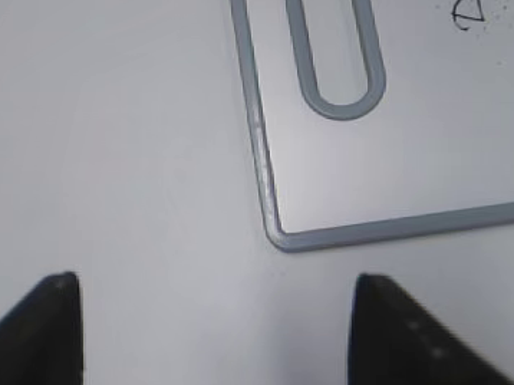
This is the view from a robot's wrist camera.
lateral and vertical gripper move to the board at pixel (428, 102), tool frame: Right by 10.5 centimetres; down by 2.9 centimetres
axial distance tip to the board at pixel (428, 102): 22.0 centimetres
